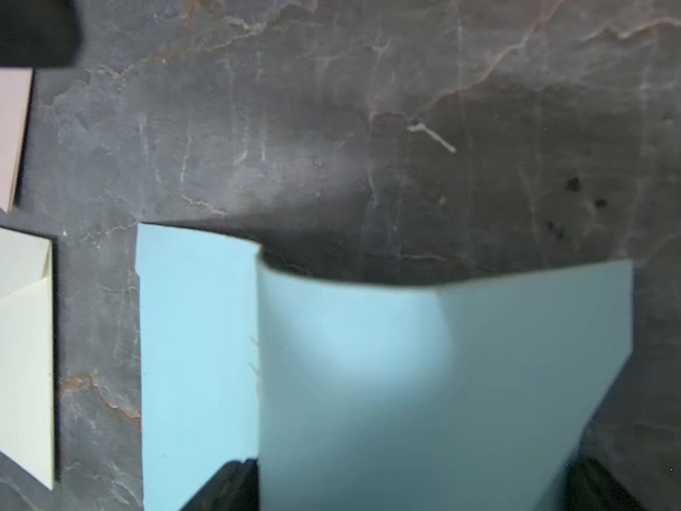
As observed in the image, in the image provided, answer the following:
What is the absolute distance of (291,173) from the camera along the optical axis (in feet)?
0.44

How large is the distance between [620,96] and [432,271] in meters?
0.06

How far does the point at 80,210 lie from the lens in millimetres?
206

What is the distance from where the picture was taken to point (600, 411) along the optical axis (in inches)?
3.44

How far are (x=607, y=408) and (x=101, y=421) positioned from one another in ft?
0.66

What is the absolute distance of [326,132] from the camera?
125mm

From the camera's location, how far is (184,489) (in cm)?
17.5

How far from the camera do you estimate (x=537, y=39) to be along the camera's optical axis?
88mm

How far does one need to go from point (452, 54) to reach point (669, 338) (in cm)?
7.5

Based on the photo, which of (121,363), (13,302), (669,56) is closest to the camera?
(669,56)

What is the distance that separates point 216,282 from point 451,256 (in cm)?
8.4

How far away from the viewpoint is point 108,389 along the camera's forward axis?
0.20 metres

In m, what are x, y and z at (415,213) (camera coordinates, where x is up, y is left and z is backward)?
(0.010, -0.020, -0.110)

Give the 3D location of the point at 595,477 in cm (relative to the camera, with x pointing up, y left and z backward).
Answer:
(-4.1, -5.0, -8.0)

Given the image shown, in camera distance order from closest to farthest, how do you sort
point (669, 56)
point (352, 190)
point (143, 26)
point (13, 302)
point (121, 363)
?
point (669, 56) < point (352, 190) < point (143, 26) < point (121, 363) < point (13, 302)

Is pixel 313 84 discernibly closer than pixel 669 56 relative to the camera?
No

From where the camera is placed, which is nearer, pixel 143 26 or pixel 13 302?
pixel 143 26

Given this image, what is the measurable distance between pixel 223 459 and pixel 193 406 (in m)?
0.02

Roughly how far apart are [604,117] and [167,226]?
14.7 centimetres

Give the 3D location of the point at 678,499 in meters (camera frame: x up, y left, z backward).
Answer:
(-0.046, -0.068, -0.080)

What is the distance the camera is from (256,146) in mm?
142

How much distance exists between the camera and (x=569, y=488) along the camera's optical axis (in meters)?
0.09

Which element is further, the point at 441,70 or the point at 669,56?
the point at 441,70
